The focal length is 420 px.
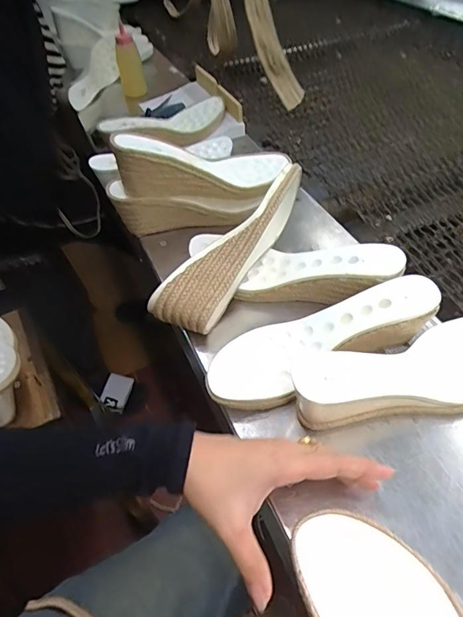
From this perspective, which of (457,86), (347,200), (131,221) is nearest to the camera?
(131,221)

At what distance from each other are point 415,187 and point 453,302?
243mm

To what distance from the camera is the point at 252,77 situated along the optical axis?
100.3 cm

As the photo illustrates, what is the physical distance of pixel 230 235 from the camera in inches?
18.37

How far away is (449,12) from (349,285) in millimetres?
1180

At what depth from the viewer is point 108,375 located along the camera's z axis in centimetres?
127.8

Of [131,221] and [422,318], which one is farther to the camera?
[131,221]

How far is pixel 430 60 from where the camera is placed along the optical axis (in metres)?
1.002

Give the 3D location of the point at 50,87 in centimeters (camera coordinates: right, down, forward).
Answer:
(-34.0, -41.5, 79.3)

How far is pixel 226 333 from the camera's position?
1.607 ft

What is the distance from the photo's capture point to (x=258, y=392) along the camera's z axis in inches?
15.53

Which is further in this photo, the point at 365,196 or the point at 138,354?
the point at 138,354

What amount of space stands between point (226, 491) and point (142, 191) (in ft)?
1.273

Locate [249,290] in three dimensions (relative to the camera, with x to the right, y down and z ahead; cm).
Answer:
(2.1, -2.1, 49.3)

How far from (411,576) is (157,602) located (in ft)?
0.958

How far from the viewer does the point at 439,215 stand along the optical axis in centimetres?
62.4

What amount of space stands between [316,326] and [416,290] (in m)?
0.104

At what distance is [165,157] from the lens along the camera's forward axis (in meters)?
0.507

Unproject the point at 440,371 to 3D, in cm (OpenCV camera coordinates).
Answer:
(20.0, 6.1, 40.5)

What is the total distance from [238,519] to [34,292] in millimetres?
918

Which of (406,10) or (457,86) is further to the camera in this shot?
(406,10)

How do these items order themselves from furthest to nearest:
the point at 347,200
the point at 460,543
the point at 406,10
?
the point at 406,10 → the point at 347,200 → the point at 460,543

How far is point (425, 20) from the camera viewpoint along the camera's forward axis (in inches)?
46.74
